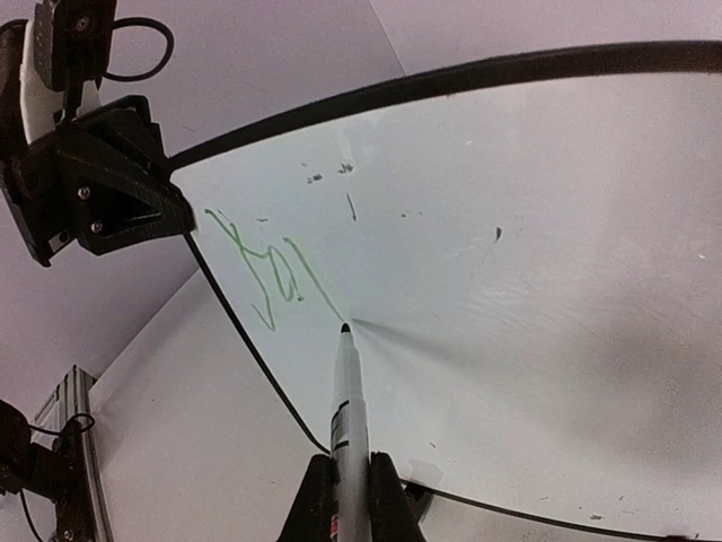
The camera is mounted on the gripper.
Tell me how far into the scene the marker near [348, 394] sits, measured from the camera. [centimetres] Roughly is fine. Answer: ~11 centimetres
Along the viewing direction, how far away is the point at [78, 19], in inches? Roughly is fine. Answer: ~5 inches
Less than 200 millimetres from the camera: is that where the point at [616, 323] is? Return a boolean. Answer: true
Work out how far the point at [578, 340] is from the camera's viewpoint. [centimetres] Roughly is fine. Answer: ~9 centimetres
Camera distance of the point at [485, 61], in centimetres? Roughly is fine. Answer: ~7 centimetres
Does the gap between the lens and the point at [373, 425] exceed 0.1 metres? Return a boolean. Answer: true
